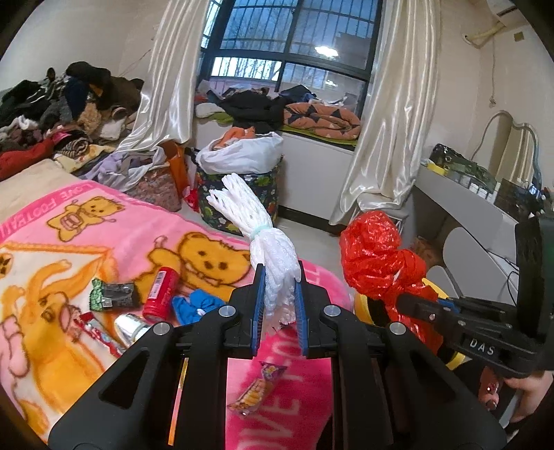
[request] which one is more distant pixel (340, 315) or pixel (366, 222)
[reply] pixel (366, 222)
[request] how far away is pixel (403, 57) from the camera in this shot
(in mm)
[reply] about 823 mm
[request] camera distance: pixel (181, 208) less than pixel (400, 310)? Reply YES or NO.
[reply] NO
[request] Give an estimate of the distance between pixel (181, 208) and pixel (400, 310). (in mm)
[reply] about 1550 mm
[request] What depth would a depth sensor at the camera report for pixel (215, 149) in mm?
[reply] about 1104 mm
